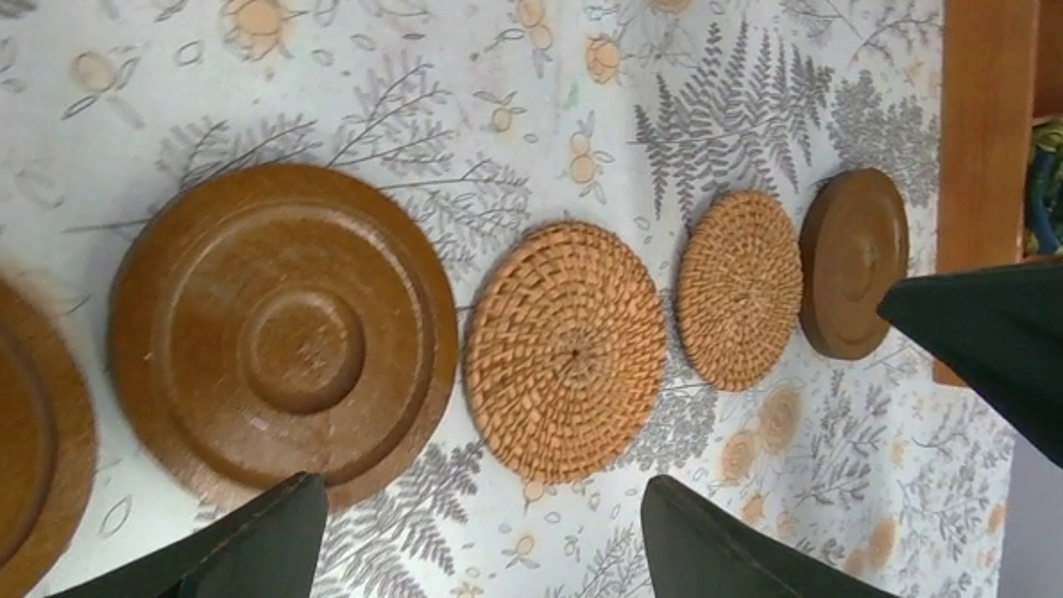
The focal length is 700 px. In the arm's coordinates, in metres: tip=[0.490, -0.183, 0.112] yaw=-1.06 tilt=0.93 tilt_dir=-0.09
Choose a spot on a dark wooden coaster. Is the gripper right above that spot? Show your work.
Dark wooden coaster: pixel (285, 332)
Going straight down, the gripper lands at: (314, 422)
Error right in the image: about -0.007 m
Error up in the image: about 0.028 m
Image right, in the arm's axes = (cos(yaw), sin(yaw)) = (cos(-1.06), sin(-1.06)) = (0.489, -0.872)
Image up, in the arm's axes = (-sin(yaw), cos(yaw)) = (0.872, 0.489)
Move = error right * image right + error up * image up = -0.007 * (0.489, -0.872) + 0.028 * (0.872, 0.489) = (0.021, 0.020) m
Goal = tip + move = (0.490, -0.183) + (0.021, 0.020) = (0.511, -0.163) m
Length of the move = sqrt(0.021^2 + 0.020^2) = 0.029 m
Lined up (within 0.02 m)? 0.029 >= 0.02, so no
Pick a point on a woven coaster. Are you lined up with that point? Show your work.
Woven coaster: pixel (568, 350)
Going straight down, the gripper lands at: (314, 422)
Error right in the image: about 0.110 m
Error up in the image: about 0.018 m
Image right, in the arm's axes = (cos(yaw), sin(yaw)) = (cos(-1.06), sin(-1.06)) = (0.489, -0.872)
Image up, in the arm's axes = (-sin(yaw), cos(yaw)) = (0.872, 0.489)
Move = error right * image right + error up * image up = 0.110 * (0.489, -0.872) + 0.018 * (0.872, 0.489) = (0.069, -0.087) m
Goal = tip + move = (0.490, -0.183) + (0.069, -0.087) = (0.559, -0.270) m
Length of the move = sqrt(0.069^2 + (-0.087)^2) = 0.111 m
Lined up (within 0.02 m)? 0.111 >= 0.02, so no
